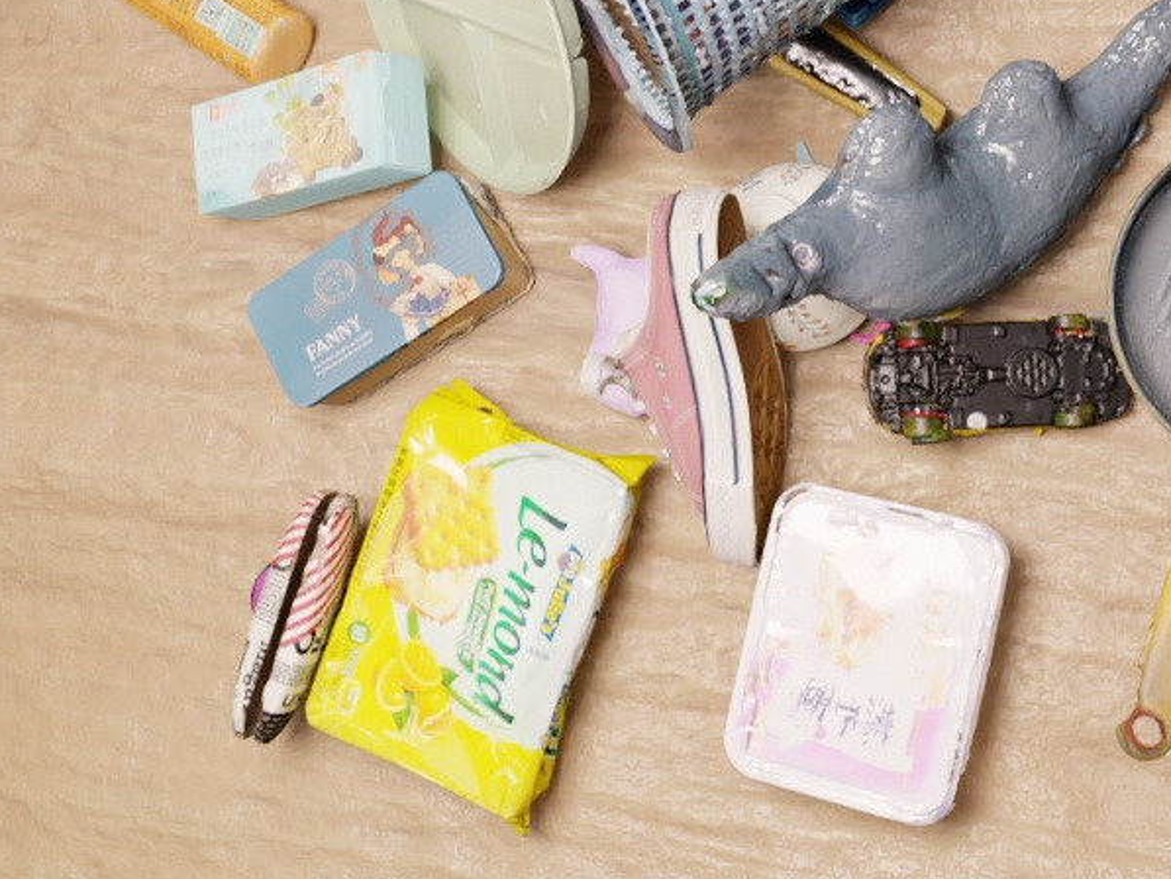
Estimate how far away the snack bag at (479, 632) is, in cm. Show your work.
Edge pixels: (537, 436), (416, 775)
True span across the view ≈ 22.2 cm
Span in the image = sqrt((537 - 416)^2 + (775 - 436)^2) = 360 px
Focal length ≈ 1800 px
Distance from the camera = focal length * true span / span in the image = 1800 * 22.2 / 360 = 111.0 cm
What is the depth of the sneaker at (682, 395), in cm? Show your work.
Edge pixels: (657, 203), (754, 564)
True span across the view ≈ 21.4 cm
Span in the image = sqrt((754 - 657)^2 + (564 - 203)^2) = 374 px
Distance from the camera = focal length * true span / span in the image = 1800 * 21.4 / 374 = 103.0 cm
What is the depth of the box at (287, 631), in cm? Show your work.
Edge pixels: (329, 491), (250, 740)
True span across the view ≈ 16.1 cm
Span in the image = sqrt((329 - 250)^2 + (740 - 491)^2) = 261 px
Distance from the camera = focal length * true span / span in the image = 1800 * 16.1 / 261 = 111.0 cm
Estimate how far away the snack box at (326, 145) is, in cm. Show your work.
Edge pixels: (194, 166), (427, 104)
True span across the view ≈ 15.5 cm
Span in the image = sqrt((427 - 194)^2 + (166 - 104)^2) = 241 px
Distance from the camera = focal length * true span / span in the image = 1800 * 15.5 / 241 = 115.8 cm
